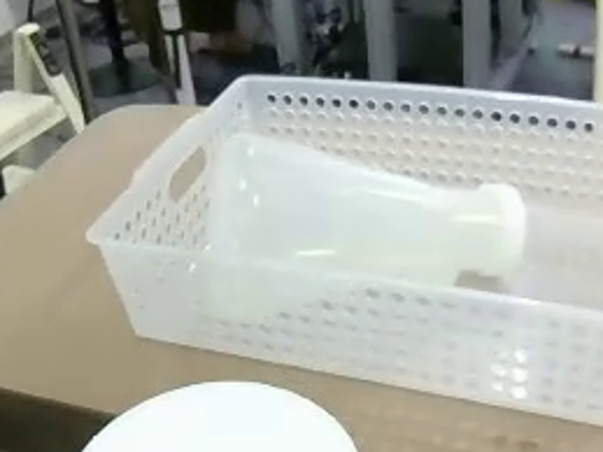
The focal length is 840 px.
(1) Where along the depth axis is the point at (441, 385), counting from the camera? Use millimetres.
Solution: 407 mm
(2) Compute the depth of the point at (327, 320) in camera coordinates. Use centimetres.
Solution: 40.7 cm
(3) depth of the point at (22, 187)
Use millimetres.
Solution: 644 mm
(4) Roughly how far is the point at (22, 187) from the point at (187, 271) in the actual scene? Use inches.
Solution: 11.3 in
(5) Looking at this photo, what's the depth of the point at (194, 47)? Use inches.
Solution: 118.4 in
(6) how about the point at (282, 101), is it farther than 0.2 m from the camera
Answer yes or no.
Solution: yes
